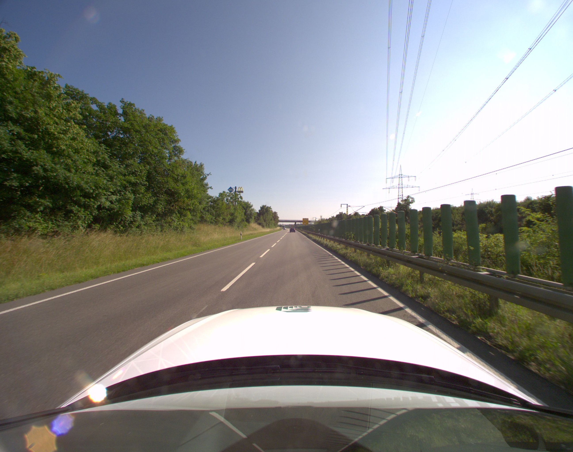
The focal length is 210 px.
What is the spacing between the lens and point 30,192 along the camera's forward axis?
376 inches

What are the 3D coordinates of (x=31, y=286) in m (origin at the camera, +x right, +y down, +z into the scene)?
(-6.91, 1.61, 5.71)

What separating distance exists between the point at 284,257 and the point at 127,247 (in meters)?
8.56

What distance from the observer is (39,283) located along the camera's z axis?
6.11 meters

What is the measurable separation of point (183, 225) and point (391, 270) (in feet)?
60.6

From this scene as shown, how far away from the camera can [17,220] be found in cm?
945

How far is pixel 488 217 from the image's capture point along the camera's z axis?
38345 mm

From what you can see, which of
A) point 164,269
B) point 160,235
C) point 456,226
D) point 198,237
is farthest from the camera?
point 456,226

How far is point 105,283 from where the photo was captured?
641 cm

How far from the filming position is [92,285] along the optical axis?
20.0ft

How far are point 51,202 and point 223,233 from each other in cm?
2112

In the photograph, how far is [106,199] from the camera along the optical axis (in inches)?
474

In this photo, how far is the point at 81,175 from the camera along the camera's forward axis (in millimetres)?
9909

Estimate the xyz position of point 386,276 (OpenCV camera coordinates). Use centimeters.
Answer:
(278, 148, 621)

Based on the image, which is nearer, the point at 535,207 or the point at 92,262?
the point at 92,262

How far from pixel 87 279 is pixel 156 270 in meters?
1.93

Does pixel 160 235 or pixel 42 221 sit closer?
pixel 42 221

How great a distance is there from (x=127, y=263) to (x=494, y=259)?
46.2ft

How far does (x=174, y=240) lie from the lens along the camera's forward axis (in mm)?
17191

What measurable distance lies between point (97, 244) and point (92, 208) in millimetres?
2506

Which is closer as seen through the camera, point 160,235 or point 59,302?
point 59,302

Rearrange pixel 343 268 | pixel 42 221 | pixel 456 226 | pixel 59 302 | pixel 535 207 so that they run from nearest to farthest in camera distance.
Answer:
pixel 59 302
pixel 343 268
pixel 42 221
pixel 535 207
pixel 456 226

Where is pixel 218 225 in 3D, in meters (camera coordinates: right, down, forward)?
(-10.77, 0.05, 31.91)
